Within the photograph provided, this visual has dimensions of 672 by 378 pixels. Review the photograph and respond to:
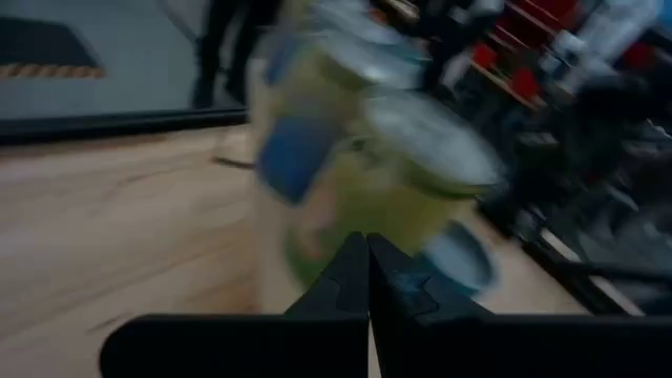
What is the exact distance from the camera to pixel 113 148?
36.9cm

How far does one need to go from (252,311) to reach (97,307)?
123 mm

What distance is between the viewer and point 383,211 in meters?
0.144

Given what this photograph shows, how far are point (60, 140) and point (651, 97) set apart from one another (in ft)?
2.246

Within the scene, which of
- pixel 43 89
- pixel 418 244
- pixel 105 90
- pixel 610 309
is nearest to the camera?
pixel 418 244

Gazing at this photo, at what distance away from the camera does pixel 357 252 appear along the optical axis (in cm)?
8.8

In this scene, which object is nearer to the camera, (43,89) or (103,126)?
(103,126)

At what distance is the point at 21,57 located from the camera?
4.908ft

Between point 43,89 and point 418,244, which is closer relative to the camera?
point 418,244

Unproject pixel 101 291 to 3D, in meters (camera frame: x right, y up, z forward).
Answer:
(-0.190, -0.079, 0.269)

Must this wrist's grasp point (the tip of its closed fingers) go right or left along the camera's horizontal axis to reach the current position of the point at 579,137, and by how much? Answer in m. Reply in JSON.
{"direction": "right", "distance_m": 0.298}

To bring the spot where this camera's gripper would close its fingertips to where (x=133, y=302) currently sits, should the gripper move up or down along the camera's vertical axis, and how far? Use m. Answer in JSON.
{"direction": "down", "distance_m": 0.071}

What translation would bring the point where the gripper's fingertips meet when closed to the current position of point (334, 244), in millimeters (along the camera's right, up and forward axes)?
(-12, -5, 49)

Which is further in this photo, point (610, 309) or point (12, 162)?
point (610, 309)

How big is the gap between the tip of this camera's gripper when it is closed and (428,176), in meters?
0.041

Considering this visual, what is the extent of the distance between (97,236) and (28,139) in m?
0.129

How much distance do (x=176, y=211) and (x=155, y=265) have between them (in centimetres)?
6.7

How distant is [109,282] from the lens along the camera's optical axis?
0.906ft

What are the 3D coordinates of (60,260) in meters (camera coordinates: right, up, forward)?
(-0.223, -0.055, 0.270)

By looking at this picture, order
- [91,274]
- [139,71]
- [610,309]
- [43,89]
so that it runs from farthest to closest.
1. [139,71]
2. [43,89]
3. [610,309]
4. [91,274]

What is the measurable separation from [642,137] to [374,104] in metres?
0.429

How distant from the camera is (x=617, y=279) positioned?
24.44 inches

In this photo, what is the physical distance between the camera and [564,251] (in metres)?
0.686

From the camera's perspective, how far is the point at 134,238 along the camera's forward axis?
312mm

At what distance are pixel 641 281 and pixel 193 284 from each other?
2.446 feet

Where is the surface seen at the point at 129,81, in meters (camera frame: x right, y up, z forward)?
(-1.090, 0.578, 1.759)

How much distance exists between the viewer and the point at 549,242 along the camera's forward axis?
685 mm
